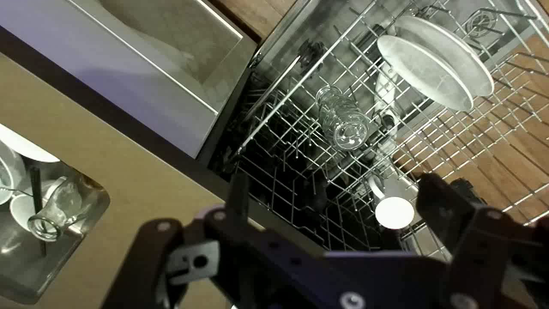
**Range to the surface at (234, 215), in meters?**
About 0.118 meters

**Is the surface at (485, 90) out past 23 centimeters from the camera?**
Yes

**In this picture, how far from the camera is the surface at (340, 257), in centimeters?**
About 10.1 centimeters

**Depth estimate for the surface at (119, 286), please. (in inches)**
About 3.2 inches

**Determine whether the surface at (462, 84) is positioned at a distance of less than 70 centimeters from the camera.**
Yes

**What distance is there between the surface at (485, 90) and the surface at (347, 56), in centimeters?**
About 26.3 centimeters

